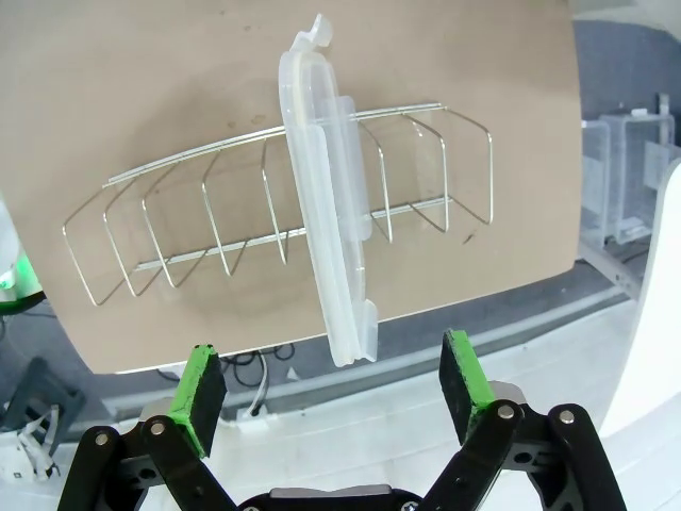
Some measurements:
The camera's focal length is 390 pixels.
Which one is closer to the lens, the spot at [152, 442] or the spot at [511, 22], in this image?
The spot at [152, 442]
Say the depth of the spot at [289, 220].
33.6 cm
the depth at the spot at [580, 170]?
34.6 cm
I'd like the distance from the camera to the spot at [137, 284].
34.4 cm
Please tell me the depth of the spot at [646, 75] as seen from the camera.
109.4 cm
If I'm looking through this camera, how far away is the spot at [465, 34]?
28.4 cm
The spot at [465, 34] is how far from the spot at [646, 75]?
149.6 cm
